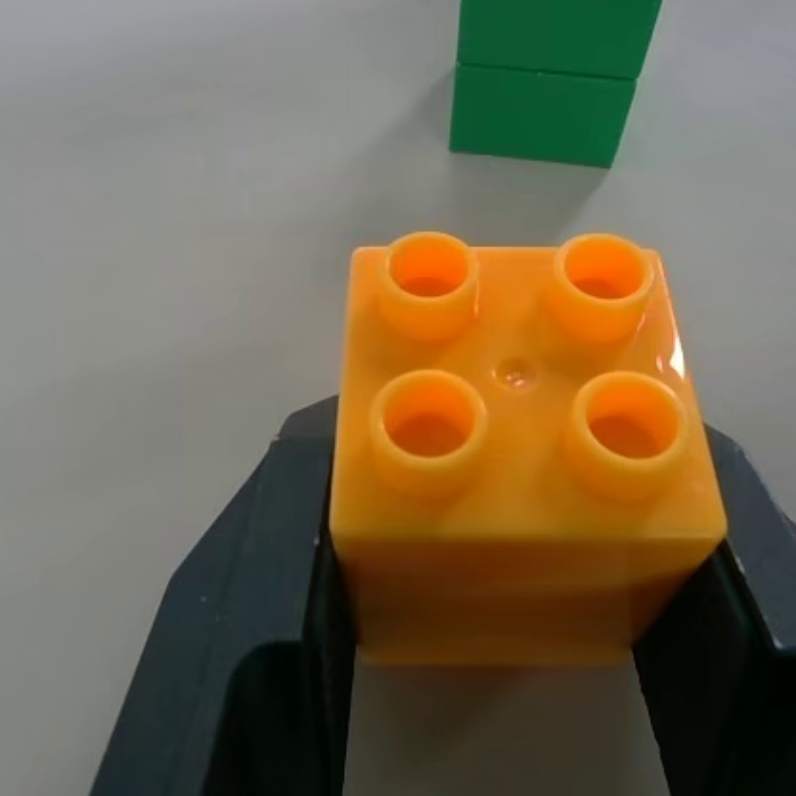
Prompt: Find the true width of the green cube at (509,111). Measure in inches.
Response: 0.6 inches

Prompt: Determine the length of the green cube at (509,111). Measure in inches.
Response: 1.2 inches

